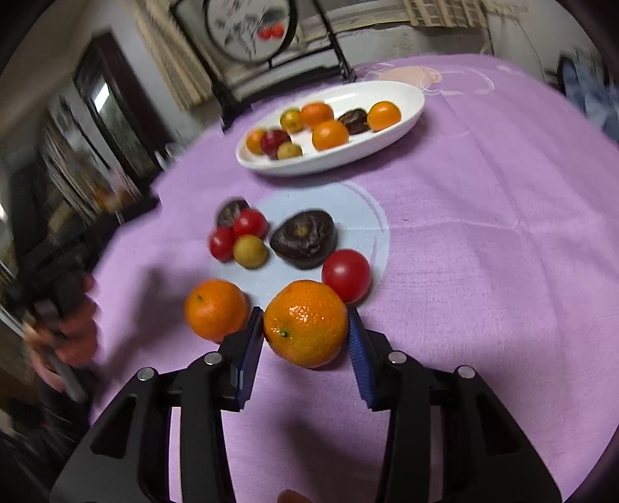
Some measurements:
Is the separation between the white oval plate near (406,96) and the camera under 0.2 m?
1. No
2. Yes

1

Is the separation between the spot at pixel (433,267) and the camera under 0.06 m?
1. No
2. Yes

1

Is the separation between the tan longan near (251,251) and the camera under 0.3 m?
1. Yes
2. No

1

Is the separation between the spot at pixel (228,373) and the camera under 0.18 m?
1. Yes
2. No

1

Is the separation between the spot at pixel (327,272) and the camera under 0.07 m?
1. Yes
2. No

2

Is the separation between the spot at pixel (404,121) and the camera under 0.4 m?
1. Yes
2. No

1

